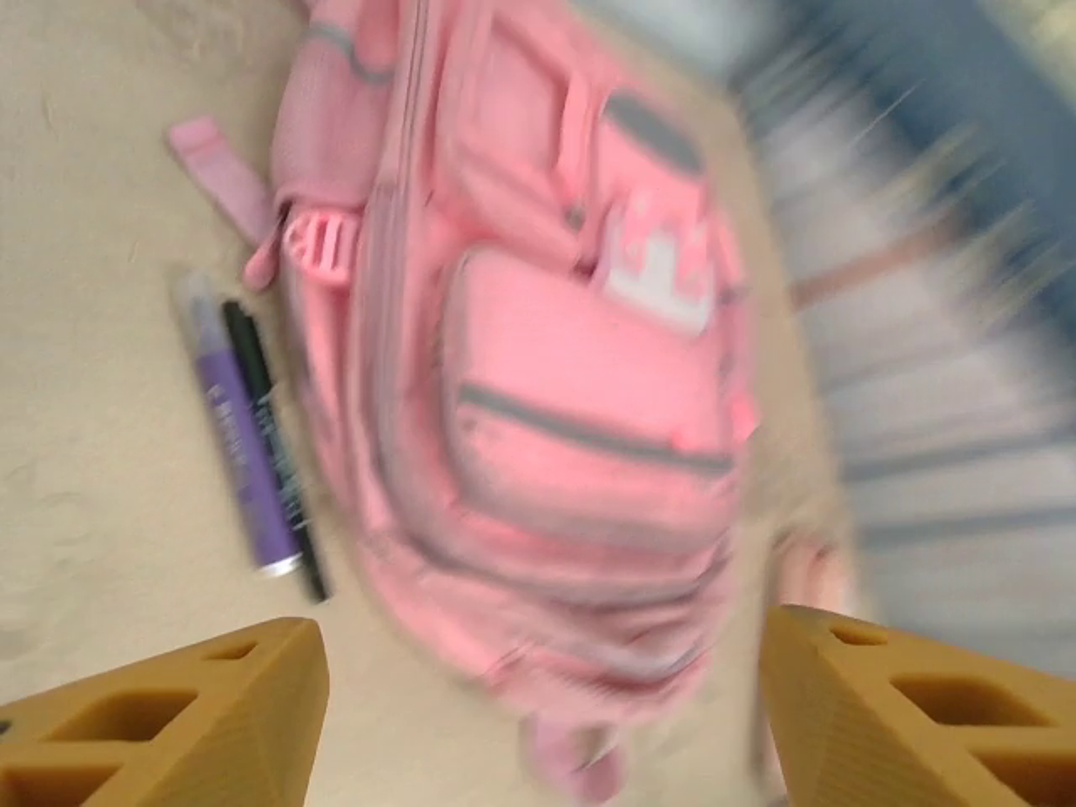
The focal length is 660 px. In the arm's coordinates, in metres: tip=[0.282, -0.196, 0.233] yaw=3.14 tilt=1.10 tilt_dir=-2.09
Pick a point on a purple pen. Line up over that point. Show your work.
Purple pen: at (236, 437)
Going straight down, the gripper lands at: (133, 676)
Error right in the picture ~ 0.016 m
Error up in the picture ~ 0.095 m
Picture right, in the arm's axes = (cos(yaw), sin(yaw)) = (cos(3.14), sin(3.14)) = (-1.000, 0.002)
Picture up, in the arm's axes = (-sin(yaw), cos(yaw)) = (-0.002, -1.000)
Move = error right * picture right + error up * picture up = 0.016 * (-1.000, 0.002) + 0.095 * (-0.002, -1.000) = (-0.016, -0.095) m
Target = tip + move = (0.282, -0.196) + (-0.016, -0.095) = (0.266, -0.291) m
Length of the move = sqrt((-0.016)**2 + (-0.095)**2) = 0.096 m
Already lined up (within 0.02 m)? 0.096 >= 0.02, so no
